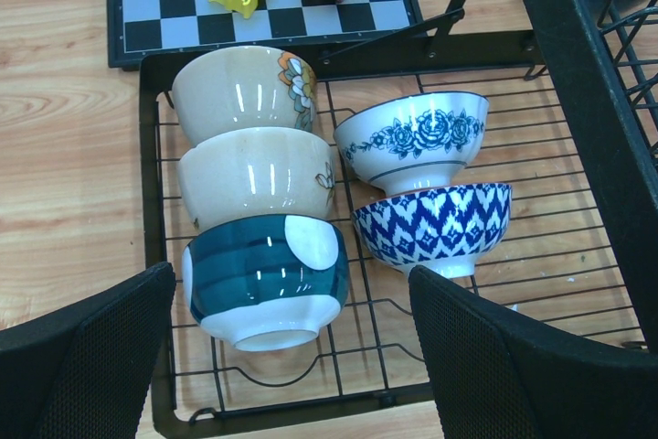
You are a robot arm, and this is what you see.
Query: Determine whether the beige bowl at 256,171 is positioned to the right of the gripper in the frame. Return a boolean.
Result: False
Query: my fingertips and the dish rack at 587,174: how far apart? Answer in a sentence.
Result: Distance is 10.4 centimetres.
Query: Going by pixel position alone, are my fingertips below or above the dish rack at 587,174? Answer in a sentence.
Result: In the photo, the fingertips are below the dish rack at 587,174.
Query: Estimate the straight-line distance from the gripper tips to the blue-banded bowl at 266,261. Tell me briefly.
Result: 7.7 centimetres in a straight line.
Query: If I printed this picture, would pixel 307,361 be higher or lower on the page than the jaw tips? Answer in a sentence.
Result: Pixel 307,361 is lower in the picture.
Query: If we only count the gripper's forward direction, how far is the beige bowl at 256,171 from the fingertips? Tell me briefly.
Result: Roughly 9.9 centimetres.
